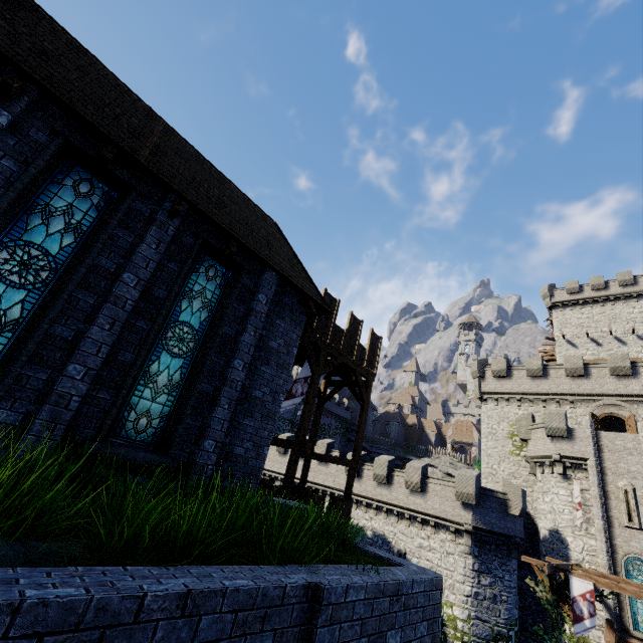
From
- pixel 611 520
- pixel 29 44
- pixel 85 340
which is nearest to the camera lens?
pixel 85 340

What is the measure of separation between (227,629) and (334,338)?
11963 mm

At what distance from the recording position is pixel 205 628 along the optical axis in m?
2.67

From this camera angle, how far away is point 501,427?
100 ft

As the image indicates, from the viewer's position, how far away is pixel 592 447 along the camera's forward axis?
22.9 meters

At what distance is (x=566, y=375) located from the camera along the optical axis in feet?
94.4

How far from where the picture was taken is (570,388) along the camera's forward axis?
92.9ft

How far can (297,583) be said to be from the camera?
3434 mm

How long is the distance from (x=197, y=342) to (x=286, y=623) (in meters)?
5.83

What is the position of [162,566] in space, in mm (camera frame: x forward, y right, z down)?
(3070, -1521, 2336)

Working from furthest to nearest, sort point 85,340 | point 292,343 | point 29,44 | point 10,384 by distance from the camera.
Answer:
1. point 292,343
2. point 29,44
3. point 85,340
4. point 10,384

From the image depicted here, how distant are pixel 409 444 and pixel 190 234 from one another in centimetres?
7395

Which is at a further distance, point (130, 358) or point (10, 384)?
point (130, 358)

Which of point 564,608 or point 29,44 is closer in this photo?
point 29,44

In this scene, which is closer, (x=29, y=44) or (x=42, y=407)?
(x=42, y=407)

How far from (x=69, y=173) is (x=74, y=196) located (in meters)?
0.45

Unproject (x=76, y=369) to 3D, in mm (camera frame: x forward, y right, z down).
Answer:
(5594, -4256, 830)

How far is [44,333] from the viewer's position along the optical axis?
545cm

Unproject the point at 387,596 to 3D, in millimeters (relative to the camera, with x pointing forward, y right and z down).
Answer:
(4398, 900, 3759)

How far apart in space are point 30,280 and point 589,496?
3161 centimetres

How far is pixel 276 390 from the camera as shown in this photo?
9367mm

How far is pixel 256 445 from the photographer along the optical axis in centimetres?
862

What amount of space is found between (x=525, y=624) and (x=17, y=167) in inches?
1358
